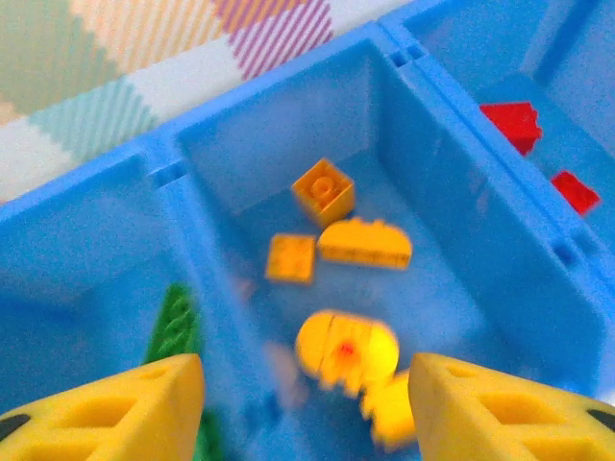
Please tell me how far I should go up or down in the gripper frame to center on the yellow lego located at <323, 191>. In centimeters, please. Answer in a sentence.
For the arm to point straight at the yellow lego located at <323, 191>, its up/down shift in the gripper's frame is 2.2 centimeters down.
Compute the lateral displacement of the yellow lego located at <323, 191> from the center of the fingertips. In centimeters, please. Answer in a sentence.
Relative to the jaws, the side-to-side position of the yellow lego located at <323, 191> is 1.5 centimeters to the right.
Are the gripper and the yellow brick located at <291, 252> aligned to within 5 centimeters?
No
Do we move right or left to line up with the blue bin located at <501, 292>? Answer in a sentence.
To reach the blue bin located at <501, 292>, the hand has to go right.
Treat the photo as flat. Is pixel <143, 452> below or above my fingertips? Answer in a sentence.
In the photo, pixel <143, 452> is below the fingertips.
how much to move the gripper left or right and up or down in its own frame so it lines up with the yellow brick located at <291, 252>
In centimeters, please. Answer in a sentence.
The in-plane displacement from the gripper axis to the yellow brick located at <291, 252> amounts to 0.8 centimeters to the left and 6.3 centimeters down.
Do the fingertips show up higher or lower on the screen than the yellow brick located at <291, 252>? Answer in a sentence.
In the picture, the fingertips appear lower than the yellow brick located at <291, 252>.
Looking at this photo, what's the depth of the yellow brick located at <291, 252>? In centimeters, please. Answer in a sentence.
The z-distance from the camera to the yellow brick located at <291, 252> is 27.8 centimeters.
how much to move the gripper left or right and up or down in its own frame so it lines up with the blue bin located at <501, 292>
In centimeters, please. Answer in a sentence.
Aligning the claw with the blue bin located at <501, 292> in gripper coordinates takes 11.7 centimeters to the right and 5.7 centimeters down.
